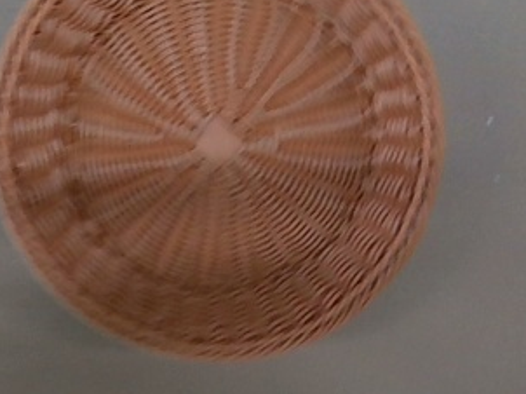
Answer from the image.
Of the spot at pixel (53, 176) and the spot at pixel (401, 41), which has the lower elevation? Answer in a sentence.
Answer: The spot at pixel (53, 176) is lower.
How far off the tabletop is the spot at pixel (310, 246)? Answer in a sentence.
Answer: It's 1.6 centimetres up.
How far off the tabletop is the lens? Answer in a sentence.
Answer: It's 48.9 centimetres up.
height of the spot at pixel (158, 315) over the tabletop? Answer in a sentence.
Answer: Its height is 4.3 centimetres.
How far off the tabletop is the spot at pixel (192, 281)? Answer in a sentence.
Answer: It's 1.6 centimetres up.
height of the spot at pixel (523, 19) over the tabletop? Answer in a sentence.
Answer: It's 0.0 centimetres up.
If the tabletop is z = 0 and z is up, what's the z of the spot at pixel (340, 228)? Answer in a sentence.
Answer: Its height is 1.7 centimetres.
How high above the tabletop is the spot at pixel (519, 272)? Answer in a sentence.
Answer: It's 0.0 centimetres up.
